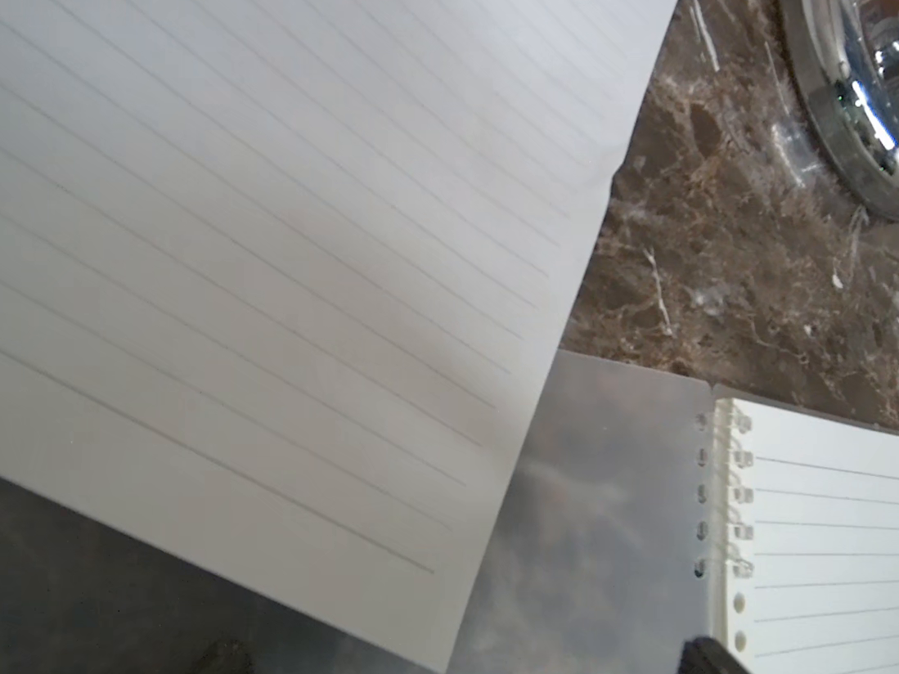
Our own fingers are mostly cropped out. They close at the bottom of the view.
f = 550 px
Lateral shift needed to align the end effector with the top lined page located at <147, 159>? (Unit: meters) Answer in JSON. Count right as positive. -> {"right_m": -0.057}
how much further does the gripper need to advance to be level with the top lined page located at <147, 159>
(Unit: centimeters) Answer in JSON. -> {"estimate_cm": 4.3}
